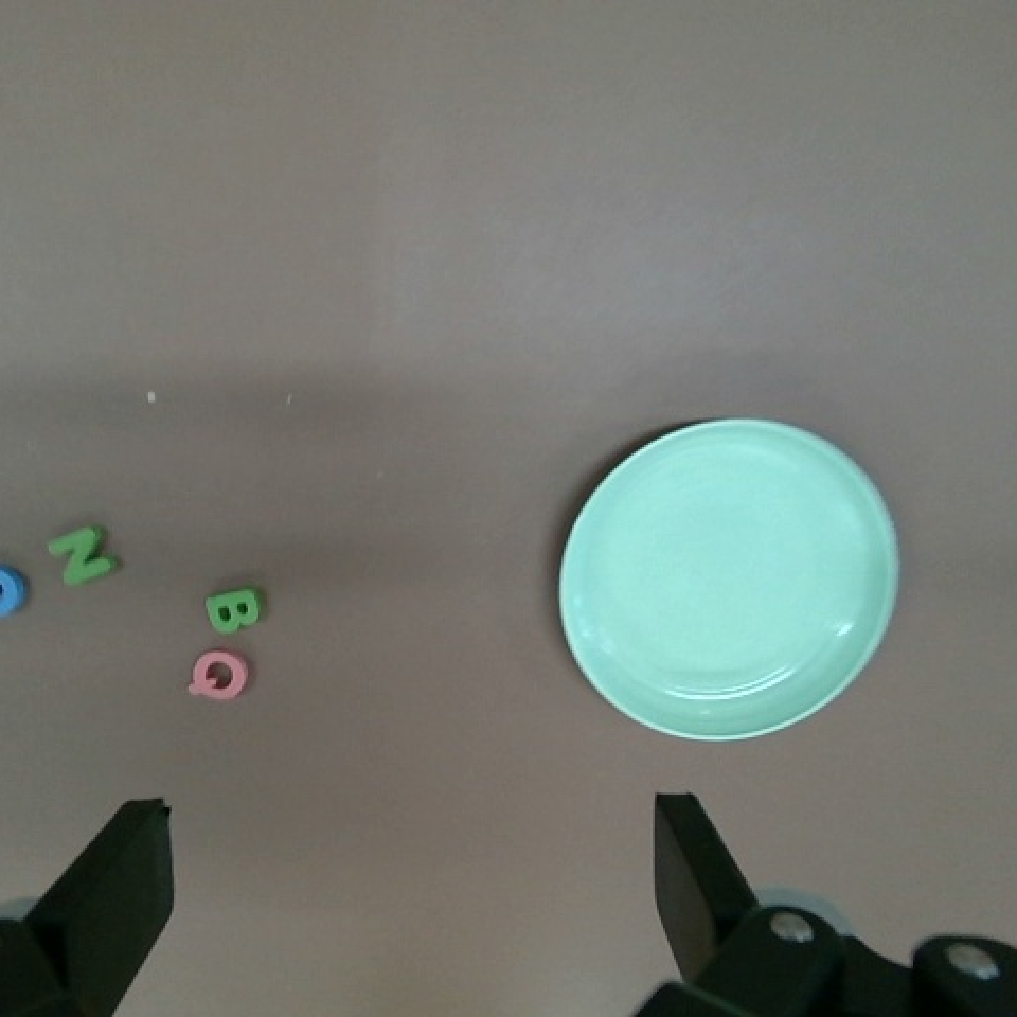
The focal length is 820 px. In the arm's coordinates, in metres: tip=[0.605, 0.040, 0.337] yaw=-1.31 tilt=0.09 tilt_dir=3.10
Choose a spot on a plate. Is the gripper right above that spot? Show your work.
Plate: at (732, 560)
Spot straight below the gripper: (457, 500)
Offset right in the image ~ 0.167 m
Offset up in the image ~ -0.038 m
Image right, in the arm's axes = (cos(yaw), sin(yaw)) = (cos(-1.31), sin(-1.31)) = (0.258, -0.966)
Image up, in the arm's axes = (-sin(yaw), cos(yaw)) = (0.966, 0.258)
Move = offset right * image right + offset up * image up = 0.167 * (0.258, -0.966) + (-0.038) * (0.966, 0.258) = (0.006, -0.171) m
Goal = tip + move = (0.605, 0.040) + (0.006, -0.171) = (0.611, -0.131) m
Length of the move = sqrt(0.006**2 + (-0.171)**2) = 0.171 m
Lined up (within 0.02 m)? 0.171 >= 0.02, so no
